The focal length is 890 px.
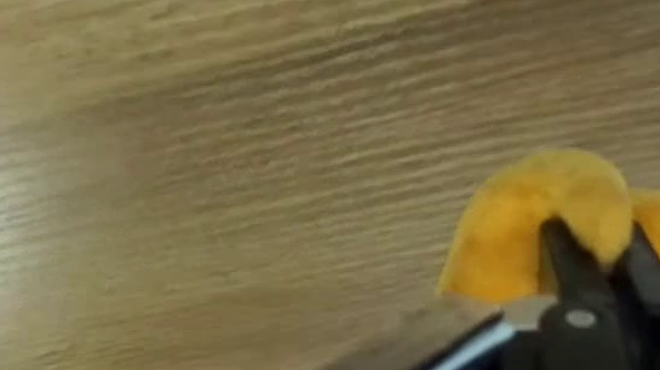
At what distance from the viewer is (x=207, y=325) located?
31.6 cm

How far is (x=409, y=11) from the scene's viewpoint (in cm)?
25.9

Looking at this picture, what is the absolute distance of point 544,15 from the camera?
25.3cm

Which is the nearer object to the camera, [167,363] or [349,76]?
[349,76]

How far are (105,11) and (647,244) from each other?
185 millimetres

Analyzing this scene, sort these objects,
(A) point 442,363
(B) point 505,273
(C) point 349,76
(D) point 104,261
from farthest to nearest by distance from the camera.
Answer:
(D) point 104,261, (C) point 349,76, (B) point 505,273, (A) point 442,363

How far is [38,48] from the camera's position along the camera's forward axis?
0.284 m

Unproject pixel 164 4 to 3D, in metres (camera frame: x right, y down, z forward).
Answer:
(-0.048, -0.053, 0.271)

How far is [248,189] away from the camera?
29.2 centimetres

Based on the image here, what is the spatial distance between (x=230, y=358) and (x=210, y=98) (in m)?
0.096

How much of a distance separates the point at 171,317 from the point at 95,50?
0.095 metres

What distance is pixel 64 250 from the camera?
312mm

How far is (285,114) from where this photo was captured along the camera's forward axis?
0.279 meters

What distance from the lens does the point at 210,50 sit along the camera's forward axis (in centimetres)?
27.4

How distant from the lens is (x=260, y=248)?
300 millimetres

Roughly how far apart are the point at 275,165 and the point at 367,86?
0.132ft

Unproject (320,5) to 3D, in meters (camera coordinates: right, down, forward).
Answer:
(-0.002, -0.053, 0.263)

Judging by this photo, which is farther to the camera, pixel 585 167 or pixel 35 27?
pixel 35 27

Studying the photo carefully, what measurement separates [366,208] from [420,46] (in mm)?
57

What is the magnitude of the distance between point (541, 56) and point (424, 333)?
0.161m

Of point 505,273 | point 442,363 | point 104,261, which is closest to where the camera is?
point 442,363

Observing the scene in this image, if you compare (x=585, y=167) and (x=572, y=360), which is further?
(x=585, y=167)

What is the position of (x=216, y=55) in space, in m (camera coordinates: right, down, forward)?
(-0.033, -0.039, 0.275)
